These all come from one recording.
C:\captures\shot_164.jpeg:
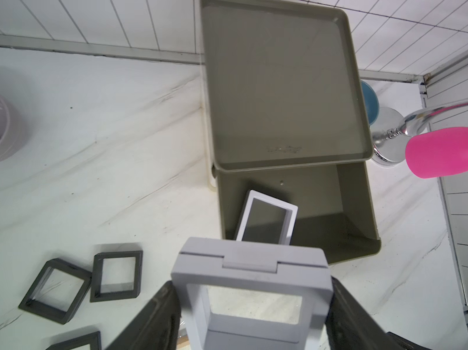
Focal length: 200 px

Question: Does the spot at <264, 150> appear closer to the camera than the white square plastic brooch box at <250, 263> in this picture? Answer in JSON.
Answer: {"result": false}

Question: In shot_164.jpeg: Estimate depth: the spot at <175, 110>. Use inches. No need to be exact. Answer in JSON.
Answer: {"result_in": 16}

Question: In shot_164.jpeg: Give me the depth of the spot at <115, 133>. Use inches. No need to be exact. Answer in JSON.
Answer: {"result_in": 15}

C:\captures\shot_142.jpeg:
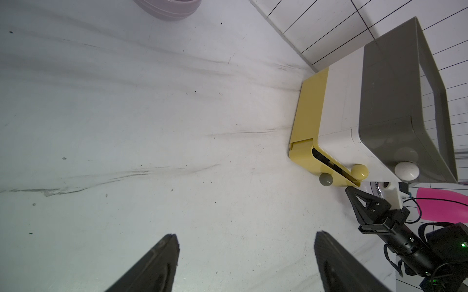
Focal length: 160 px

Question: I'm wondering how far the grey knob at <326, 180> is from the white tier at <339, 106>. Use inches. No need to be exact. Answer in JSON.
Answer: {"result_in": 6}

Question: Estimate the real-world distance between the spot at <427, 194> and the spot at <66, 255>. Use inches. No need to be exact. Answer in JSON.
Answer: {"result_in": 29}

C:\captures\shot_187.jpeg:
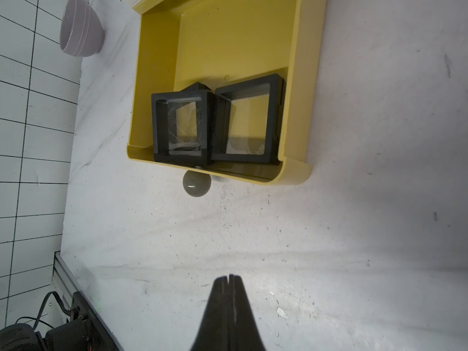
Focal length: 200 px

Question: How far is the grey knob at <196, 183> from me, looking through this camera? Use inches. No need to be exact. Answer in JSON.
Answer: {"result_in": 7}

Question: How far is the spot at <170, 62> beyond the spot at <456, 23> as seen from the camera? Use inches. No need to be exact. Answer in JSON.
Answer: {"result_in": 5}

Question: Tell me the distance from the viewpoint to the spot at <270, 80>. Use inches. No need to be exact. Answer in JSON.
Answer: {"result_in": 6}

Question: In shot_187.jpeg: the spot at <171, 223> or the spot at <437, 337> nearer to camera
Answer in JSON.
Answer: {"result": "spot at <437, 337>"}

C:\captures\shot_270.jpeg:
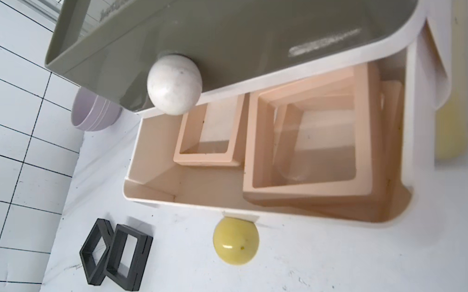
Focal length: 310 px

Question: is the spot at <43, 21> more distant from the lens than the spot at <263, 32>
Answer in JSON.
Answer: {"result": true}

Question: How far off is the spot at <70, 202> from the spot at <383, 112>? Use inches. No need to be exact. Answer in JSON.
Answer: {"result_in": 24}

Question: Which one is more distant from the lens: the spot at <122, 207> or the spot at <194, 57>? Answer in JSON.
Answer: {"result": "spot at <122, 207>"}

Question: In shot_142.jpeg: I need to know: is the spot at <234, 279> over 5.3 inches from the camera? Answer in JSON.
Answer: {"result": true}

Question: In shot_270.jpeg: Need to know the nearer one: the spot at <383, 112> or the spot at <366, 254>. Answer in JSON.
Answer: {"result": "spot at <383, 112>"}

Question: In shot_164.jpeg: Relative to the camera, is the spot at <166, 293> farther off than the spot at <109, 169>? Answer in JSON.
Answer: {"result": false}

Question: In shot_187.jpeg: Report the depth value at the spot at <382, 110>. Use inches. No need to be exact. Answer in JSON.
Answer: {"result_in": 6}

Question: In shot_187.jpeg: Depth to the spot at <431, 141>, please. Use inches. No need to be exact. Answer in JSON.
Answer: {"result_in": 5}

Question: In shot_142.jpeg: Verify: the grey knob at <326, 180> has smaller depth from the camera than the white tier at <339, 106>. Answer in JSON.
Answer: {"result": false}

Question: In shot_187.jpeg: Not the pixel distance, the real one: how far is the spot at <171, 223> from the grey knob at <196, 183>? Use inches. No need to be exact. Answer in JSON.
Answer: {"result_in": 4}

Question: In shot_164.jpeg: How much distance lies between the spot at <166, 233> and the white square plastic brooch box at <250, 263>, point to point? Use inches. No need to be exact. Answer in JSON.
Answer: {"result_in": 13}

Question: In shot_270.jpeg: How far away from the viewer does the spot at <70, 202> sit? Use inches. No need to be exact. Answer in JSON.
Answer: {"result_in": 24}

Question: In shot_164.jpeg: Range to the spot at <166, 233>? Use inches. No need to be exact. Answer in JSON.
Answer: {"result_in": 15}

